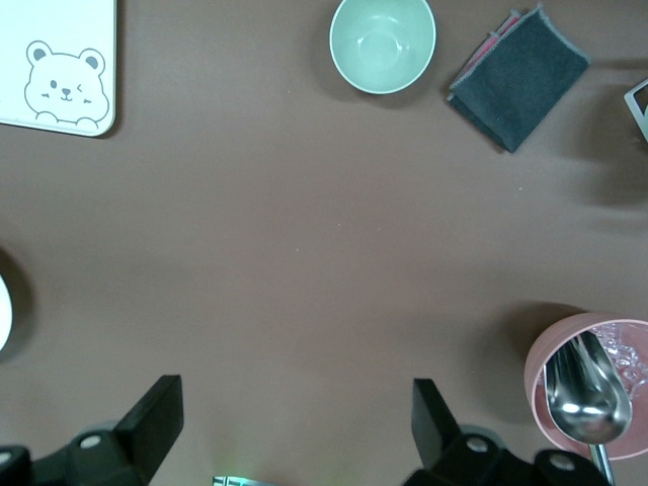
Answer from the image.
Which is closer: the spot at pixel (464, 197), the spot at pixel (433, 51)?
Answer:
The spot at pixel (433, 51)
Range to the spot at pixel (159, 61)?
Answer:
510 mm
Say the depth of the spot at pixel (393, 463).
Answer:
633 mm
